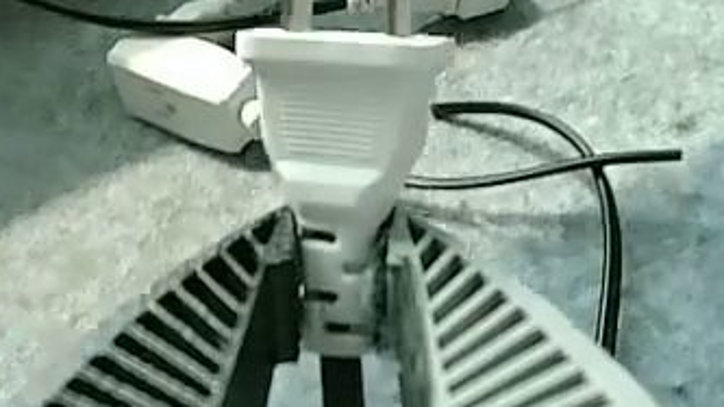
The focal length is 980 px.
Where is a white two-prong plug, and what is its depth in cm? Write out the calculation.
Pixel: (342, 94)
Edges: (259, 100), (422, 144)
Apparent size = √((422 − 259)² + (144 − 100)²) = 169 px
Physical size ≈ 2.2 cm
Distance from the camera = focal length × physical size ÷ apparent size = 980 × 2.2 ÷ 169 = 12.8 cm
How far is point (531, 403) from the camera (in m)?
0.092
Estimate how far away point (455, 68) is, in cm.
33.1
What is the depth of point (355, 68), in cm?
12.3
